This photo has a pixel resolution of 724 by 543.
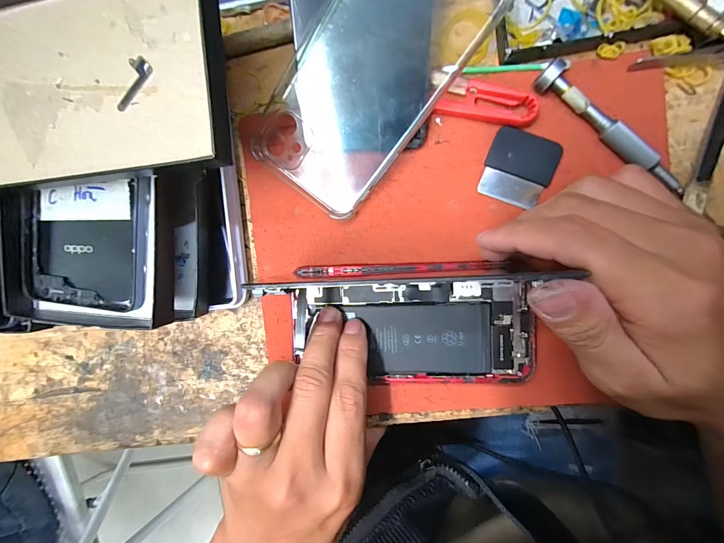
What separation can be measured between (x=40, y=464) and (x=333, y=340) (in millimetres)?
687

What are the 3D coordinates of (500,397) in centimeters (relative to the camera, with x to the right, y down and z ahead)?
(8.8, 8.0, 21.5)

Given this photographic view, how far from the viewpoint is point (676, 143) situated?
20.0cm

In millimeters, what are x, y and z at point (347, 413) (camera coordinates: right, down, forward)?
(-8, 74, 176)

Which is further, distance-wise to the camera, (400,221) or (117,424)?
(117,424)

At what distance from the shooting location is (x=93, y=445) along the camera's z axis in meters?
0.246

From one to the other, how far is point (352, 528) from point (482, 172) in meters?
0.268

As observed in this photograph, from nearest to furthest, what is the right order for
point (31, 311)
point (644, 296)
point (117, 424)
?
1. point (644, 296)
2. point (31, 311)
3. point (117, 424)

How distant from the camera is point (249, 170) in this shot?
0.222 metres

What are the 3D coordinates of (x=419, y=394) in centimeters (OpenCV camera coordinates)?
(3.7, 8.0, 21.9)

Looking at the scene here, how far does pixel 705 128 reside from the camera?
0.196 meters

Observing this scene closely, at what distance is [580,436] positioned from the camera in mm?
367

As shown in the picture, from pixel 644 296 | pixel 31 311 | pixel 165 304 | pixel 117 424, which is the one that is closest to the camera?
pixel 644 296

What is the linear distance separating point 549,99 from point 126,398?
34.3cm

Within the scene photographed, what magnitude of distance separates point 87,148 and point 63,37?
5.8 centimetres

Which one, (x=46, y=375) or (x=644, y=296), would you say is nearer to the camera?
(x=644, y=296)

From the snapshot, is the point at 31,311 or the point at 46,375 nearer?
the point at 31,311

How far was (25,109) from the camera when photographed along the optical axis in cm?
18.0

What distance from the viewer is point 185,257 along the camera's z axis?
0.215m

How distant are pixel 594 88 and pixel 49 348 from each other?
1.319ft

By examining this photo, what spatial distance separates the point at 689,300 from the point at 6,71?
336 millimetres

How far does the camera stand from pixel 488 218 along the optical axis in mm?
208

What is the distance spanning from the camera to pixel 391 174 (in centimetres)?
21.4
